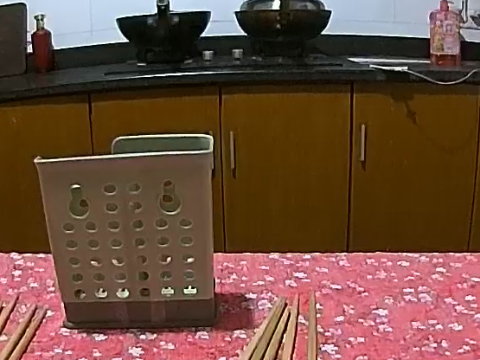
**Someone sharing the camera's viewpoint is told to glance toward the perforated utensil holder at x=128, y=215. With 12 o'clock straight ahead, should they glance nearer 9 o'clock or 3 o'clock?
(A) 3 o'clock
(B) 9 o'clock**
B

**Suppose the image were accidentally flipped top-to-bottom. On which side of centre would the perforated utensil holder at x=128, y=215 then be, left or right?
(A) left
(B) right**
A

